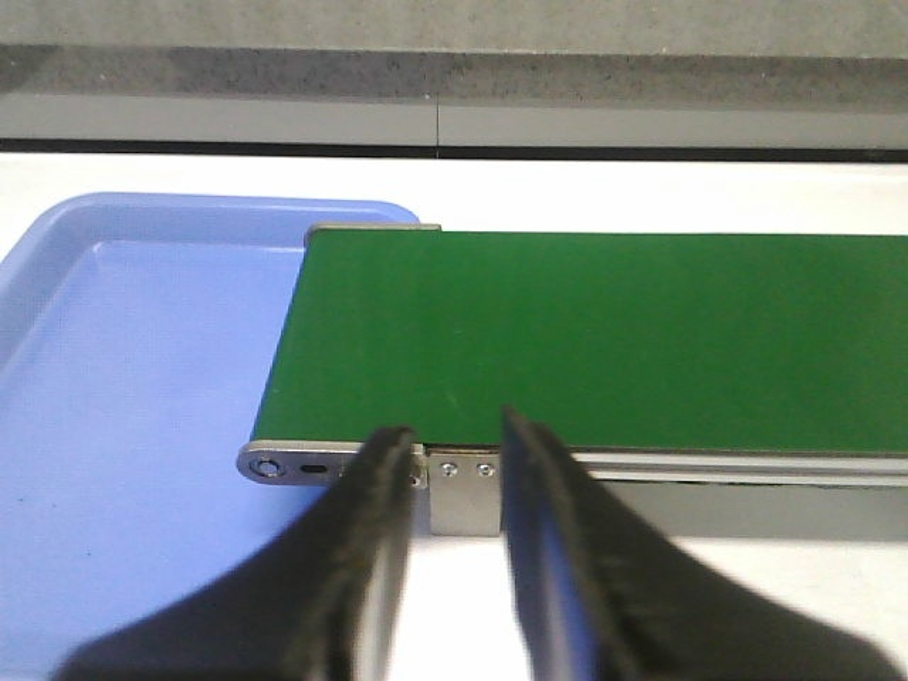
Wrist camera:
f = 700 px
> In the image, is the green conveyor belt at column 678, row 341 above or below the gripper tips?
The green conveyor belt at column 678, row 341 appears above the gripper tips in the image.
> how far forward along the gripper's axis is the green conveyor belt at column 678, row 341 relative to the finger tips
To be level with the green conveyor belt at column 678, row 341, the gripper must still advance 8.5 inches.
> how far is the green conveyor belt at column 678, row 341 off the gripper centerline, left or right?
For the fingers to line up with the green conveyor belt at column 678, row 341, the hand should shift 4.4 inches right.
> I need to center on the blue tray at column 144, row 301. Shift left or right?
To center on the blue tray at column 144, row 301, the arm must translate left.
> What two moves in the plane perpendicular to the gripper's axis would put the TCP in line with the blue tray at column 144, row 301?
The sideways and vertical offset from the gripper's axis to the blue tray at column 144, row 301 is 7.6 inches left and 3.1 inches down.
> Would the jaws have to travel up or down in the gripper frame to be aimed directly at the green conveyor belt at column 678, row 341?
In the end effector's frame, pointing straight at the green conveyor belt at column 678, row 341 requires the gripper to move down.
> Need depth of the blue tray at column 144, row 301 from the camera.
Looking through the camera, the blue tray at column 144, row 301 is about 17.7 inches away.
